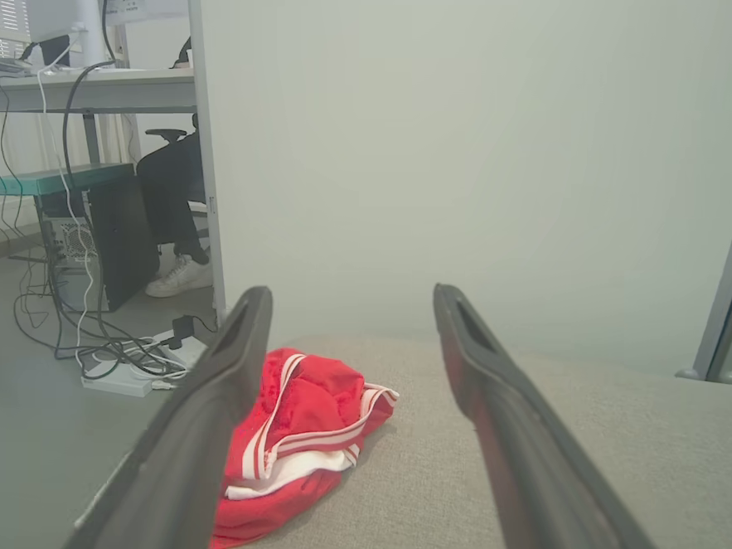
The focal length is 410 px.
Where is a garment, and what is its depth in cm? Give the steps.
Position in the image: (169, 168)
Edge pixels: (167, 145), (178, 253)
Apparent size = sqrt((178 - 167)^2 + (253 - 145)^2) = 109 px
Actual size: about 47.8 cm
Depth = focal length * actual size / apparent size = 410 * 47.8 / 109 = 179.8 cm
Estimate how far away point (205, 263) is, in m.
1.838
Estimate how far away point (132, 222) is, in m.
1.688
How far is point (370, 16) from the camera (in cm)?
69.8
